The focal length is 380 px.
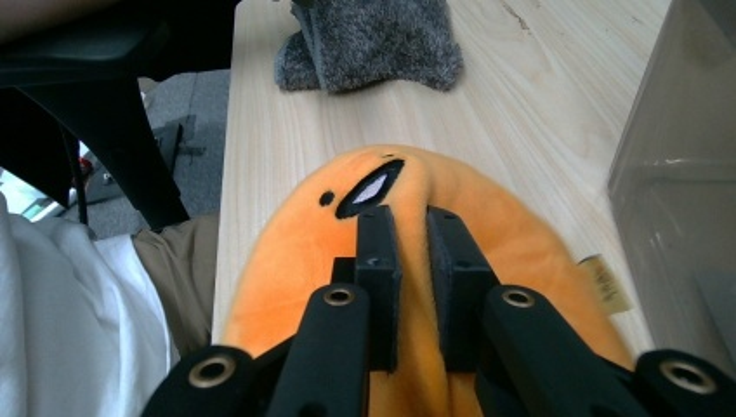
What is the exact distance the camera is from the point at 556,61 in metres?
0.288

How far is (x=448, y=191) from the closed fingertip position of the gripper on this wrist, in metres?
0.026

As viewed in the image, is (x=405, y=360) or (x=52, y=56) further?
(x=52, y=56)

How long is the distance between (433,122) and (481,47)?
0.097 meters

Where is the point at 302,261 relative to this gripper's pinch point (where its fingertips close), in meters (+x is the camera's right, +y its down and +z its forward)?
(-0.025, 0.007, -0.017)

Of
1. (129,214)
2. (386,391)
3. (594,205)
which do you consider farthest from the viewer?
(129,214)

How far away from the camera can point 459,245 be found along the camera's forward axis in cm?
8.1

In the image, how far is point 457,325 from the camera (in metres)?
0.076

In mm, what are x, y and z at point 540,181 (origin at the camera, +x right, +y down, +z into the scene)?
(104, -16, 227)

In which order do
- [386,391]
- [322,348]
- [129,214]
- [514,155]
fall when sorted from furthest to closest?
[129,214]
[514,155]
[386,391]
[322,348]

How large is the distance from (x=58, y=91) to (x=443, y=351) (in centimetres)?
44.0

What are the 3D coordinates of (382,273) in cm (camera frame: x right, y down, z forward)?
(0.3, 1.2, 7.1)

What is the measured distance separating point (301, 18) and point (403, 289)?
28.1cm

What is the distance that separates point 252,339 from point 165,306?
0.265 metres

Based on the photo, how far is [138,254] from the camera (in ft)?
1.075

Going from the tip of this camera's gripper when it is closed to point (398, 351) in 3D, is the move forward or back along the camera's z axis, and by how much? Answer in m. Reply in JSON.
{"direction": "back", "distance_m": 0.034}

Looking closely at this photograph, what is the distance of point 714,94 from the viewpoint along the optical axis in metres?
0.123

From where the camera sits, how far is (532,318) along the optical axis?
63 mm

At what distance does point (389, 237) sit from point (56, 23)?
0.388m

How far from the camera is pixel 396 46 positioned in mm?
288

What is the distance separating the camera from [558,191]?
22.1 cm

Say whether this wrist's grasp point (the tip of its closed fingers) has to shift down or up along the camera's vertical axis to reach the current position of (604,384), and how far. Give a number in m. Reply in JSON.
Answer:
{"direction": "down", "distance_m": 0.016}

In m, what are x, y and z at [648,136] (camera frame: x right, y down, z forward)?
(0.126, -0.032, 0.168)

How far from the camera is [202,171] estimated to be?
1258 millimetres

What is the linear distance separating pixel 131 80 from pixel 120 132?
0.207 feet

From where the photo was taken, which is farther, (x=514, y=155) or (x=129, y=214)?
(x=129, y=214)

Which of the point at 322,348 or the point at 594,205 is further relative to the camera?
the point at 594,205
